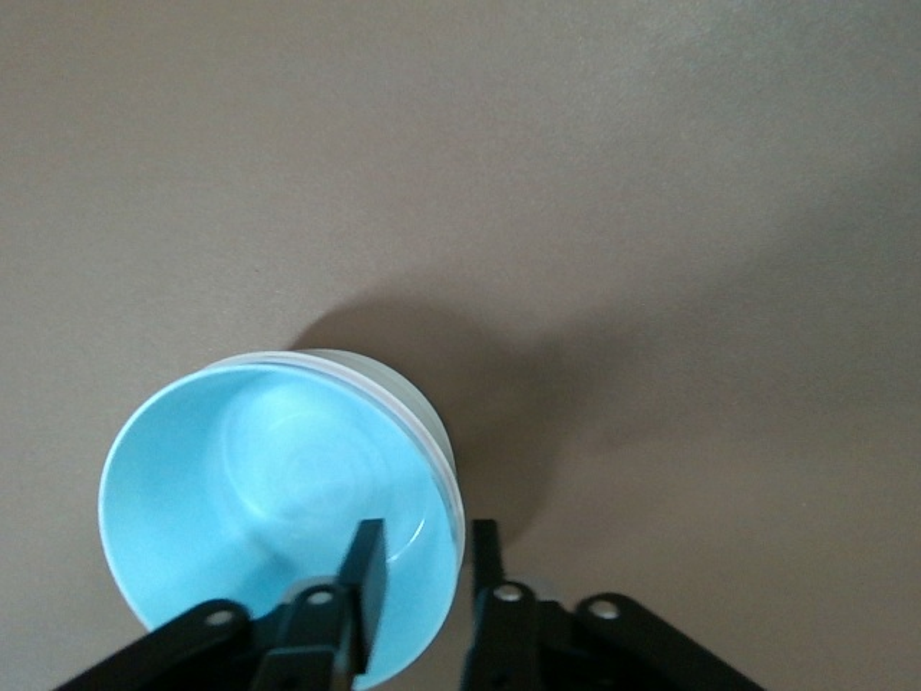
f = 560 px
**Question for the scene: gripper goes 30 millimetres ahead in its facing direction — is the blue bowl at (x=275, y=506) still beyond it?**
Yes.

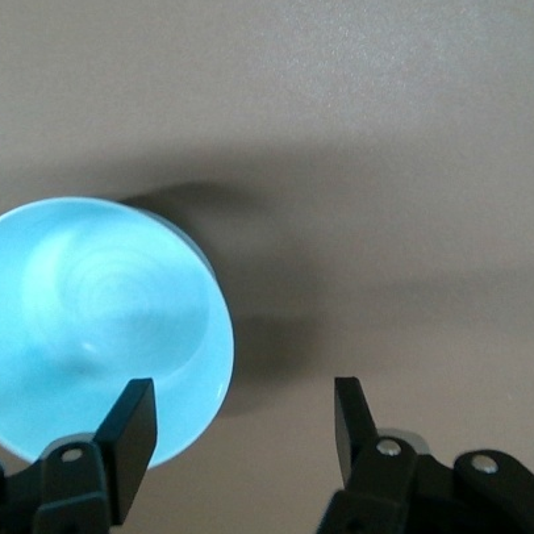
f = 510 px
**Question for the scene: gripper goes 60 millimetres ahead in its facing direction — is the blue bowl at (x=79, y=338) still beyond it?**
Yes.

